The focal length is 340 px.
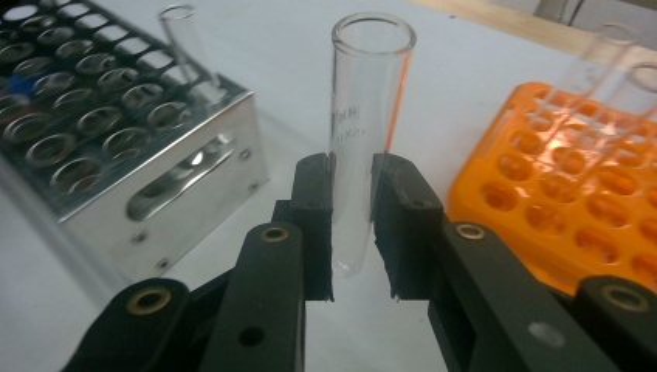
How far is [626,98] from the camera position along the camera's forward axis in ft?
0.380

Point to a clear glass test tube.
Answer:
(366,117)

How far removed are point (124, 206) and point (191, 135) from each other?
0.139 feet

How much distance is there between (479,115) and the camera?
268 millimetres

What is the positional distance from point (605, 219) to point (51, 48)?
30.9cm

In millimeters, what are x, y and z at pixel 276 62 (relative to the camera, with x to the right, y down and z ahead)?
(-47, -115, 312)

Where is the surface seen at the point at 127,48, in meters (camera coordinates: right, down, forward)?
(-0.117, -0.081, 0.195)

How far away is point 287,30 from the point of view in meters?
0.346

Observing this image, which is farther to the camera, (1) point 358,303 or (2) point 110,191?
(1) point 358,303

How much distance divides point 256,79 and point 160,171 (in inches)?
6.67

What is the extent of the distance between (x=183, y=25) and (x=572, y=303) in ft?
0.532

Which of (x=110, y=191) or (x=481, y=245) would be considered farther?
(x=110, y=191)

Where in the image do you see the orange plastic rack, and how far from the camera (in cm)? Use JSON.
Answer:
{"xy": [574, 179], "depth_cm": 16.9}

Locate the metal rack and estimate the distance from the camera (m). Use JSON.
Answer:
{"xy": [115, 132], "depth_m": 0.155}

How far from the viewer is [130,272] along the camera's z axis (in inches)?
6.64

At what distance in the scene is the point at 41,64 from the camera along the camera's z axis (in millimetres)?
186

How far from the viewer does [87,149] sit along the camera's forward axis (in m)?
0.148

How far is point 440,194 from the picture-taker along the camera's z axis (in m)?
0.222

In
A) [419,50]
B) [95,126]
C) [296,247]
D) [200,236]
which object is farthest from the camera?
[419,50]

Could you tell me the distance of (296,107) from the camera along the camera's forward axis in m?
0.275
